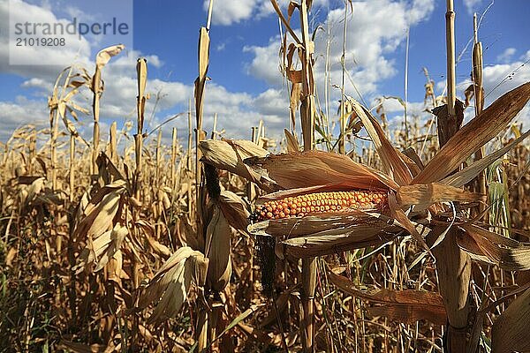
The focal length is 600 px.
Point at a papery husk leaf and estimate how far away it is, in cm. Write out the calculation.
Pixel: (319, 170)
Endpoints: (245, 161), (397, 184)
Size in the image = sqrt((397 - 245)^2 + (184 - 161)^2) = 154 px
Physical size ≈ 20.9 cm
Distance = focal length * physical size / size in the image = 600 * 20.9 / 154 = 81.4 cm
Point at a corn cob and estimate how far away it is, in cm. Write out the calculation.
Pixel: (320, 204)
Endpoints: (251, 216), (385, 197)
Size in the image = sqrt((385 - 251)^2 + (216 - 197)^2) = 135 px
Physical size ≈ 17.2 cm
Distance = focal length * physical size / size in the image = 600 * 17.2 / 135 = 76.4 cm
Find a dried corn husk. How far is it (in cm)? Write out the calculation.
Pixel: (397, 302)
Endpoints: (329, 280), (446, 315)
Size in the image = sqrt((446 - 329)^2 + (315 - 280)^2) = 122 px
Physical size ≈ 17.4 cm
Distance = focal length * physical size / size in the image = 600 * 17.4 / 122 = 85.6 cm
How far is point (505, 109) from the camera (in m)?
0.74
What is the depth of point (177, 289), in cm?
113.3
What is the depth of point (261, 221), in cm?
76.8
